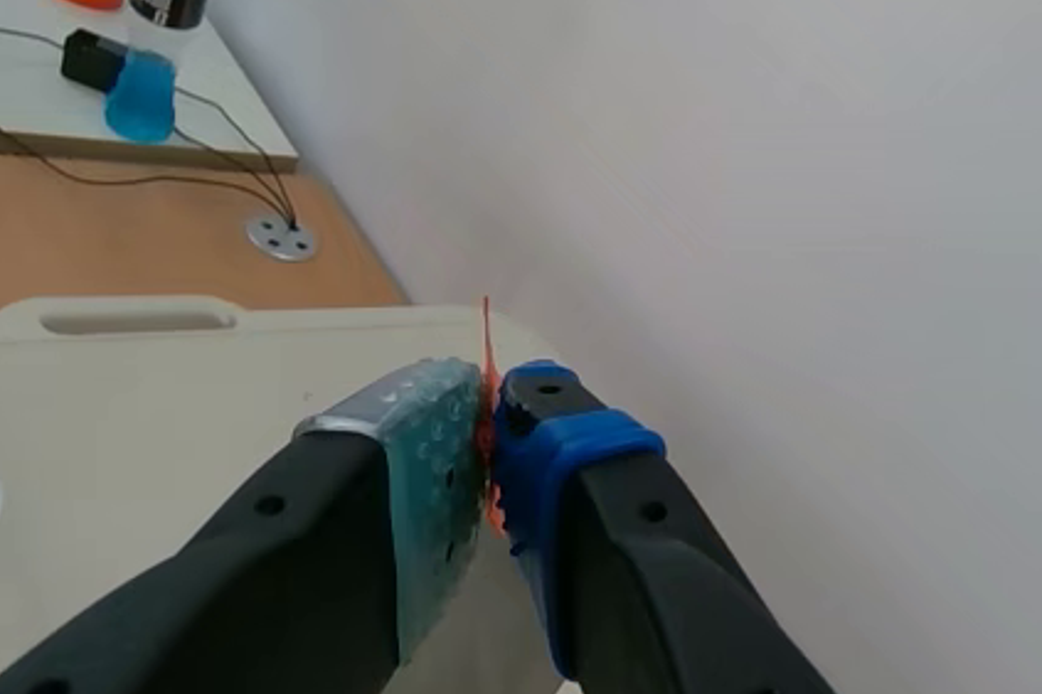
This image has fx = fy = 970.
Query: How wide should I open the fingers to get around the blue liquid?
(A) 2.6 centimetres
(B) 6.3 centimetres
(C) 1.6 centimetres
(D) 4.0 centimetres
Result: B
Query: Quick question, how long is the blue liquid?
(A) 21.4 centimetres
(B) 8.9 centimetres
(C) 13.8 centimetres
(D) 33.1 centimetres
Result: B
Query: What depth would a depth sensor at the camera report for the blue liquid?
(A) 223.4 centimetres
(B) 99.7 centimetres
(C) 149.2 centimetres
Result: B
